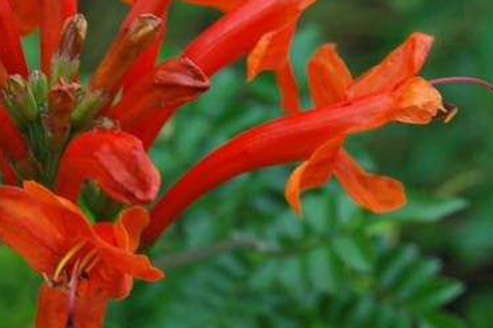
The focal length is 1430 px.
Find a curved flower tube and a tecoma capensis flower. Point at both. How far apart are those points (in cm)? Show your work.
Curved flower tube: pixel (320, 135), depth ≈ 18.7 cm
Tecoma capensis flower: pixel (127, 93), depth ≈ 19.0 cm
Difference in the image plane ≈ 2.6 cm
Depth difference = 19.0 - 18.7 = 0.3 cm
Distance = sqrt(difference in the image plane^2 + depth difference^2) = sqrt(2.6^2 + 0.3^2) = 2.6 cm
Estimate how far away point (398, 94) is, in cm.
18.3
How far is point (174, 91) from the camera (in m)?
0.181
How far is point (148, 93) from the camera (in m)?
0.184
